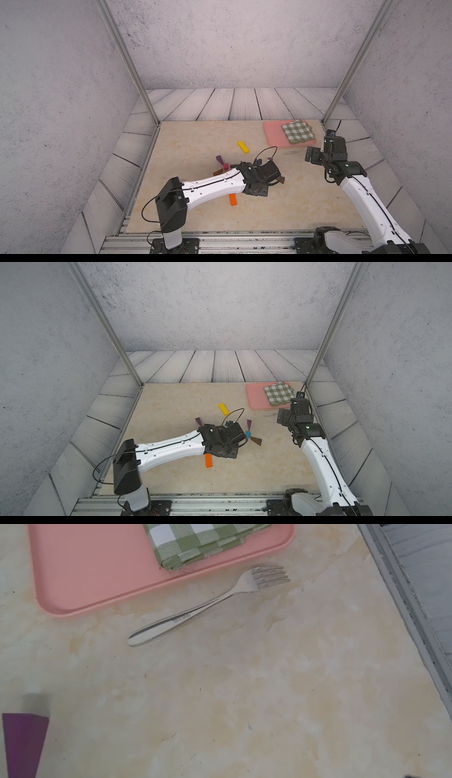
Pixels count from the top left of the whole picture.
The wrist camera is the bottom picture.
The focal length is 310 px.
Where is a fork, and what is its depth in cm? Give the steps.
Pixel: (209, 603)
Opposite edges: (132, 633), (283, 568)
Size in the image = sqrt((283 - 132)^2 + (633 - 568)^2) = 164 px
Physical size ≈ 18.3 cm
Distance = focal length * physical size / size in the image = 310 * 18.3 / 164 = 34.6 cm
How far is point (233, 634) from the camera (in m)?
0.339
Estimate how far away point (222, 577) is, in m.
0.364
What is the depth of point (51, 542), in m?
0.372
